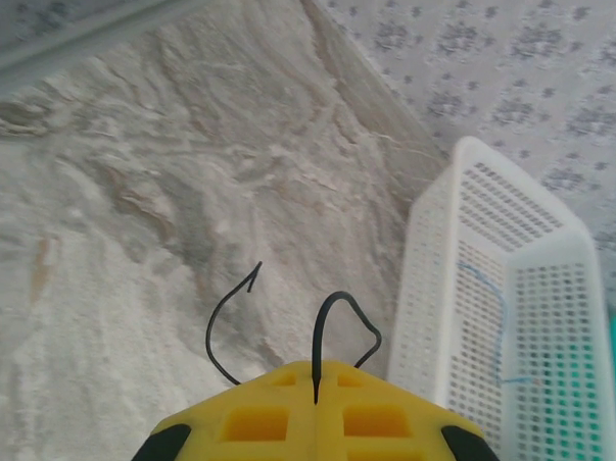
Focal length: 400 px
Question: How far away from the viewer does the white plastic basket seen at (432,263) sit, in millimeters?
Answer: Approximately 371 millimeters

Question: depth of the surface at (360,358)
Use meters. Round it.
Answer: Approximately 0.39 meters

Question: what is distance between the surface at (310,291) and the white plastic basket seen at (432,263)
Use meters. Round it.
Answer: Approximately 0.12 meters

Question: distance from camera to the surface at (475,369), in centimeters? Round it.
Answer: Approximately 46 centimeters

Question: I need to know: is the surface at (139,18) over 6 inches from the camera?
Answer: Yes

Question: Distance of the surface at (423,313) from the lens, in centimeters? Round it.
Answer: Approximately 36 centimeters

